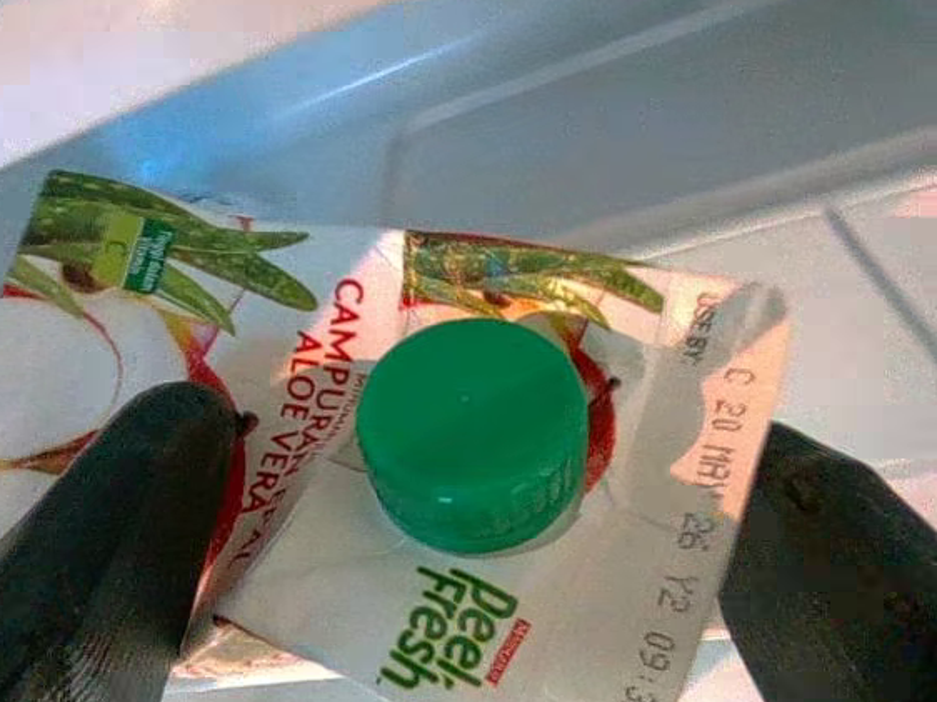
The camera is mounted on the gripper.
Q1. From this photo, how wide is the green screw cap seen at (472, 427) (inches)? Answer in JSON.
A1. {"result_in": 1.0}

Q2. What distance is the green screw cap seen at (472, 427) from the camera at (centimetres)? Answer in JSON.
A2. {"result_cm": 7.3}

